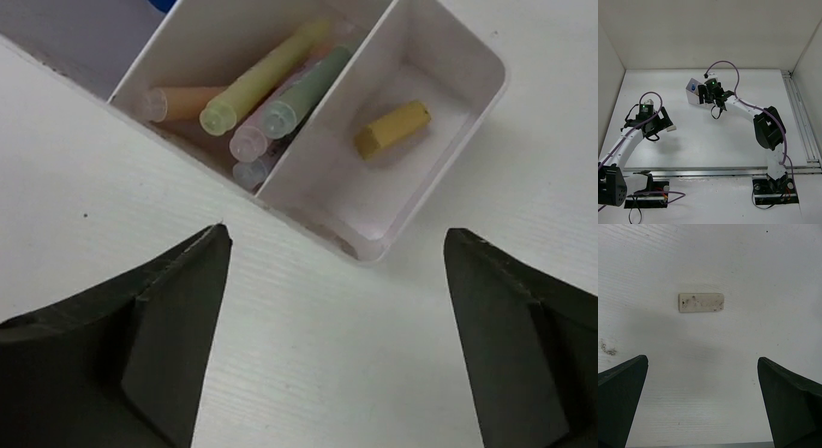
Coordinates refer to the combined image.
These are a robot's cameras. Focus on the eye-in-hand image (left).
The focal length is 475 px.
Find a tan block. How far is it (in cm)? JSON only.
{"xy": [392, 129], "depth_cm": 22.3}
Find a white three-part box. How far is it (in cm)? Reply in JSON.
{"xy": [461, 29], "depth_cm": 16.9}
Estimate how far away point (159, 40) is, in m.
0.144
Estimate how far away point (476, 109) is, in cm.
21.5
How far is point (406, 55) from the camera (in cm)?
23.2
